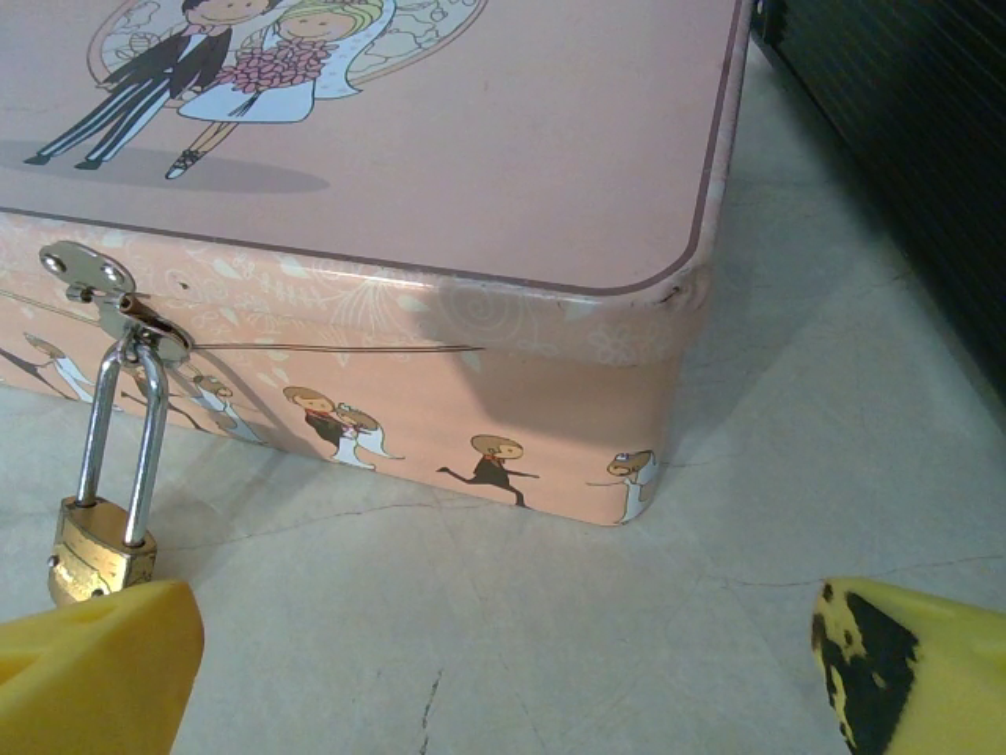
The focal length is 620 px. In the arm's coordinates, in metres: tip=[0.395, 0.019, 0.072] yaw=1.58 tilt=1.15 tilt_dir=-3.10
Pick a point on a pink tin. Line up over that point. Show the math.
Pink tin: at (472, 172)
Going straight down, the gripper lands at: (527, 702)
Gap right in the image ≈ -0.003 m
Gap up in the image ≈ 0.074 m
Image right, in the arm's axes = (cos(yaw), sin(yaw)) = (cos(1.58), sin(1.58)) = (-0.009, 1.000)
Image up, in the arm's axes = (-sin(yaw), cos(yaw)) = (-1.000, -0.009)
Move = gap right · image right + gap up · image up = -0.003 · (-0.009, 1.000) + 0.074 · (-1.000, -0.009) = (-0.074, -0.004) m
New position = tip + move = (0.395, 0.019) + (-0.074, -0.004) = (0.321, 0.015) m
Length of the move = √((-0.074)² + (-0.004)²) = 0.074 m
Lined up before moving (within 0.02 m)? 0.074 ≥ 0.02, so no
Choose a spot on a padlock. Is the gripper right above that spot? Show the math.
Padlock: at (95, 548)
Going straight down, the gripper lands at: (527, 702)
Gap right in the image ≈ -0.102 m
Gap up in the image ≈ 0.031 m
Image right, in the arm's axes = (cos(yaw), sin(yaw)) = (cos(1.58), sin(1.58)) = (-0.009, 1.000)
Image up, in the arm's axes = (-sin(yaw), cos(yaw)) = (-1.000, -0.009)
Move = gap right · image right + gap up · image up = -0.102 · (-0.009, 1.000) + 0.031 · (-1.000, -0.009) = (-0.030, -0.102) m
New position = tip + move = (0.395, 0.019) + (-0.030, -0.102) = (0.365, -0.083) m
Length of the move = √((-0.030)² + (-0.102)²) = 0.106 m
Lined up (within 0.02 m)? 0.106 ≥ 0.02, so no
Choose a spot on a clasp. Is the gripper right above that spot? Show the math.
Clasp: at (95, 280)
Going straight down, the gripper lands at: (527, 702)
Gap right in the image ≈ -0.087 m
Gap up in the image ≈ 0.069 m
Image right, in the arm's axes = (cos(yaw), sin(yaw)) = (cos(1.58), sin(1.58)) = (-0.009, 1.000)
Image up, in the arm's axes = (-sin(yaw), cos(yaw)) = (-1.000, -0.009)
Move = gap right · image right + gap up · image up = -0.087 · (-0.009, 1.000) + 0.069 · (-1.000, -0.009) = (-0.068, -0.088) m
New position = tip + move = (0.395, 0.019) + (-0.068, -0.088) = (0.327, -0.069) m
Length of the move = √((-0.068)² + (-0.088)²) = 0.111 m
Lined up (within 0.02 m)? 0.111 ≥ 0.02, so no
